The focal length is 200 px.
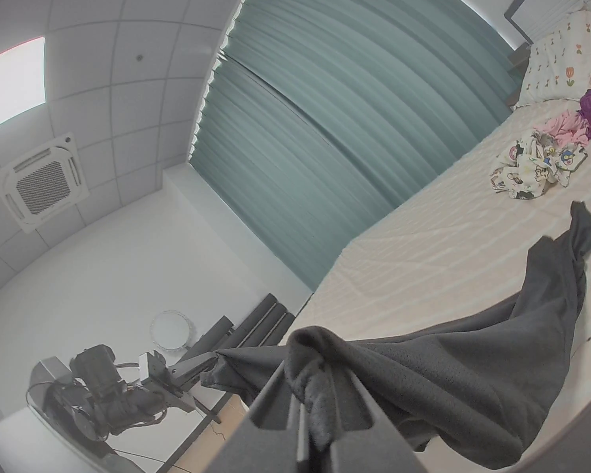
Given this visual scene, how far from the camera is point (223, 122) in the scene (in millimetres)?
2296

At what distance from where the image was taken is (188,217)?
2.885 metres

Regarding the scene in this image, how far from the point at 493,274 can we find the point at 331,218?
1895 mm

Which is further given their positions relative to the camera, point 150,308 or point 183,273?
point 183,273

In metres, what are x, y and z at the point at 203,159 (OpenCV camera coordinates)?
(-1.373, -1.137, 2.824)

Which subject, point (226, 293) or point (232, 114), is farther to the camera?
point (226, 293)

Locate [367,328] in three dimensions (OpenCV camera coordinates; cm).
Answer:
(20.5, 26.1, 53.0)

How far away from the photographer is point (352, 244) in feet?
5.361

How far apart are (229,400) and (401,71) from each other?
3668 millimetres

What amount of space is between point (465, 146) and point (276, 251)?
8.171 feet

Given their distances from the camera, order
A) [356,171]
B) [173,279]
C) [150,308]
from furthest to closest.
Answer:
[173,279] > [150,308] > [356,171]

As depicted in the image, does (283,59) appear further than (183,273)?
No

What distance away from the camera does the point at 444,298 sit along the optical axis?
37.8cm

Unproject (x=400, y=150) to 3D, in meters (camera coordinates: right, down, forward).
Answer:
(0.850, -0.714, 1.490)

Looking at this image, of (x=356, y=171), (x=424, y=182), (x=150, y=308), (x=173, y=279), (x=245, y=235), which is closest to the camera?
(x=424, y=182)

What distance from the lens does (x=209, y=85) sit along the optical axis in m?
2.127

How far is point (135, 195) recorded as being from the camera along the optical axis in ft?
8.494

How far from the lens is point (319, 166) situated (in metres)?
1.960

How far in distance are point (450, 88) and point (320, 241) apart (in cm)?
196.2

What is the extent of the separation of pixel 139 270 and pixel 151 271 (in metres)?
0.164

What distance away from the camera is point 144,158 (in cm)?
226.9

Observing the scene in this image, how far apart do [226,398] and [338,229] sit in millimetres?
2383

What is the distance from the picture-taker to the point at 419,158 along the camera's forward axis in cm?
143.5
